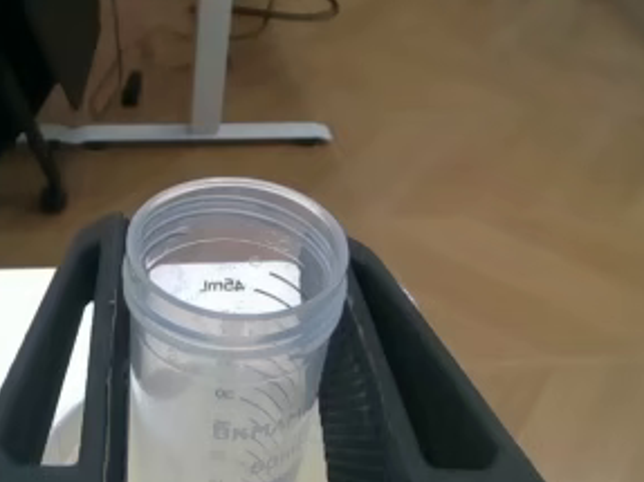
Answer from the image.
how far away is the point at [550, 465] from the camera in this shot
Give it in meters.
1.151 m
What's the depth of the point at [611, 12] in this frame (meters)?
2.581 m
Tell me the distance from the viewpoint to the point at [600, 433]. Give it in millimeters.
1224 mm
